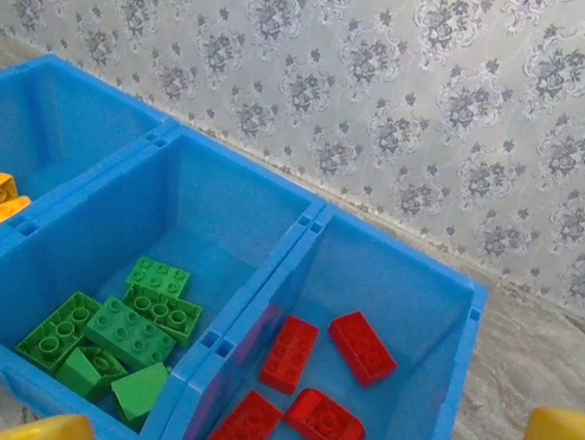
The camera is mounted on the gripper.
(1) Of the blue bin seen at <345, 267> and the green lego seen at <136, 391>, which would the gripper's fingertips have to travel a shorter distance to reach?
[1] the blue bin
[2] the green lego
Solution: [2] the green lego
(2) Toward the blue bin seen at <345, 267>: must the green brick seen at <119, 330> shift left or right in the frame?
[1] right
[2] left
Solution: [1] right
